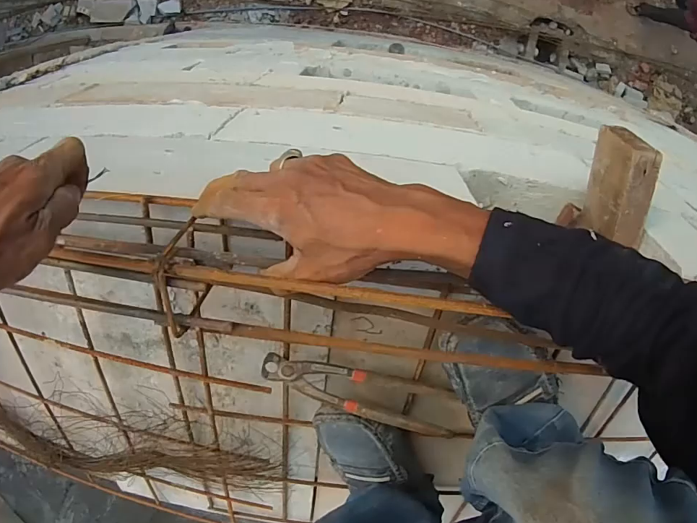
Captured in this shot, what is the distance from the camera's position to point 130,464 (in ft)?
1.867

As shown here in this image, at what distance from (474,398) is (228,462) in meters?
0.337

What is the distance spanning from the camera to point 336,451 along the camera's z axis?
0.494 metres

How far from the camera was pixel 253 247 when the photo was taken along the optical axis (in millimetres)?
401

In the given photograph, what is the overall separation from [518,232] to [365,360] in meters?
0.272

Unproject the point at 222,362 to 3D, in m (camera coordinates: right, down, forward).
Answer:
(-0.145, 0.115, 0.490)

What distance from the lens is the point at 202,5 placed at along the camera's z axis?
11.017ft

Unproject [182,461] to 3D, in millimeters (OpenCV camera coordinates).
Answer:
(-234, 280, 551)

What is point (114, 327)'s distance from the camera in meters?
0.477

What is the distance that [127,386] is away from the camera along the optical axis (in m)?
0.517

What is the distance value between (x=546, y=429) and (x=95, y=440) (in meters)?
0.601

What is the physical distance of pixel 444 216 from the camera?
27.0 cm

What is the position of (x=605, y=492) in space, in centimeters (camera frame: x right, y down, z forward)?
(11.8, 10.4, 15.8)

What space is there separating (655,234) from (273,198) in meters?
0.484

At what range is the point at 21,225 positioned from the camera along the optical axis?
0.185 metres

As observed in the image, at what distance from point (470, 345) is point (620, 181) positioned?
27.6 centimetres

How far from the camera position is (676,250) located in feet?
1.454
